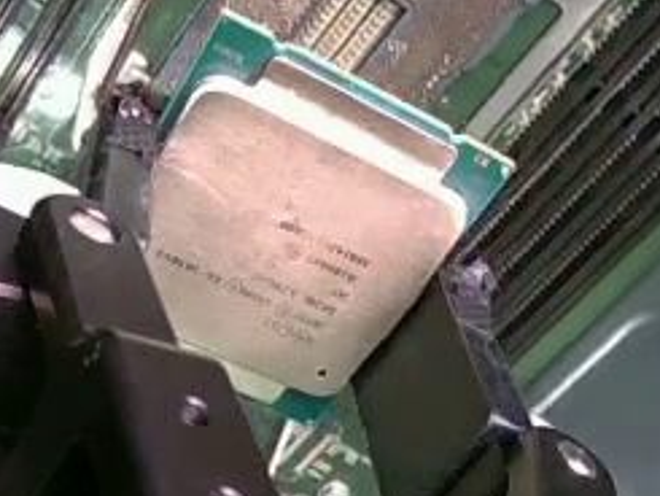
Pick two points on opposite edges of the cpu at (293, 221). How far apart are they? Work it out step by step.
Physical span ≈ 4.4 cm
Opposite edges: (159, 150), (421, 290)
Span in the image = sqrt((421 - 159)^2 + (290 - 150)^2) = 297 px
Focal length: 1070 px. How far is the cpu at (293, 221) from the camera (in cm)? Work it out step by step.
Distance = focal length * physical span / span in the image = 1070 * 4.4 / 297 = 15.9 cm
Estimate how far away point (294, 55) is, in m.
0.142
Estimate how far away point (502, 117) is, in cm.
21.5
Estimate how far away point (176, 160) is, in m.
0.144
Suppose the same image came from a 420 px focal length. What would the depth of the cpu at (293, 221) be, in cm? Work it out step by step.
Distance = focal length * physical span / span in the image = 420 * 4.4 / 297 = 6.2 cm
